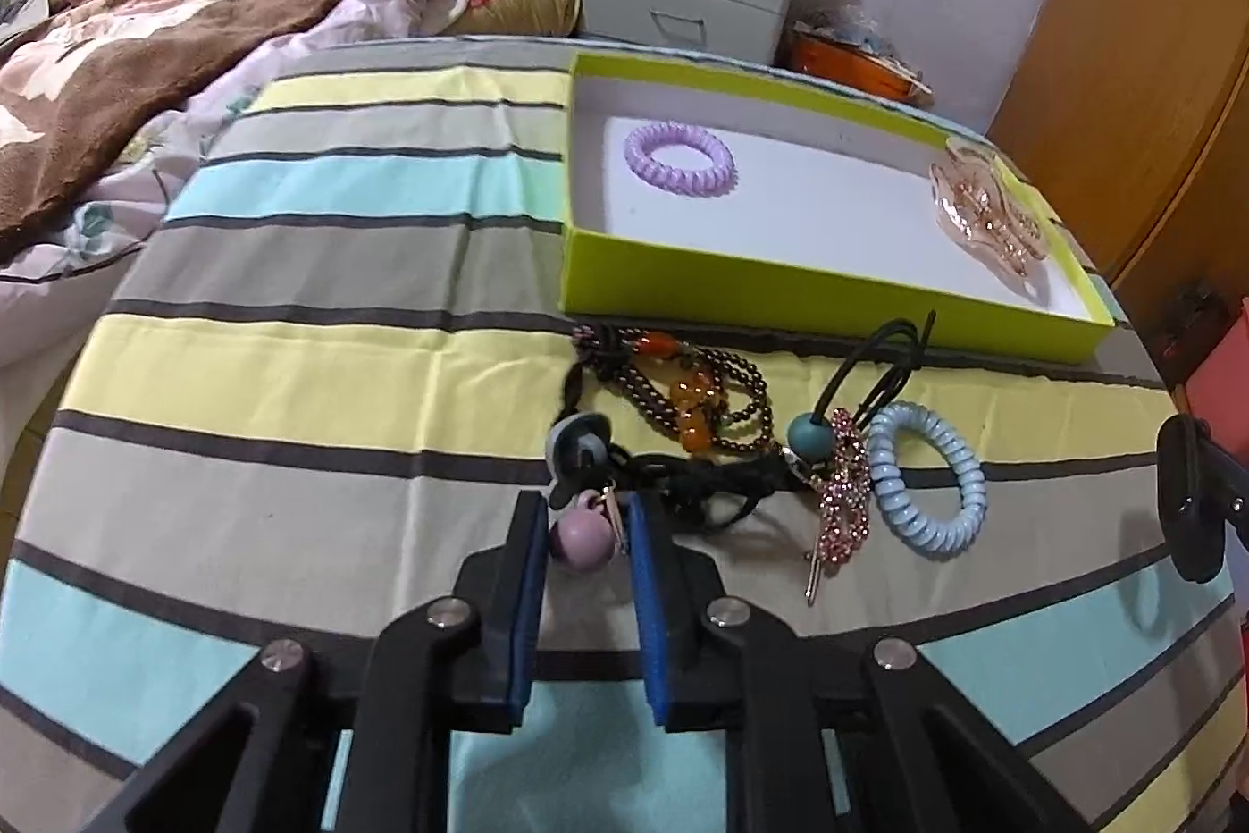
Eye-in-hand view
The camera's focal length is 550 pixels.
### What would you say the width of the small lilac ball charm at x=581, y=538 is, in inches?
Approx. 0.6 in

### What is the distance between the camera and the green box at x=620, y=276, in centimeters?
Approx. 16.5 cm

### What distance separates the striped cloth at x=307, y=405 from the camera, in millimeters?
Approx. 150 mm

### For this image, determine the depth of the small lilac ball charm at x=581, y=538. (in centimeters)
Approx. 11.7 cm

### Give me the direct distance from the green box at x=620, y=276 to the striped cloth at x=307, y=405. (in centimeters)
Approx. 10.3 cm

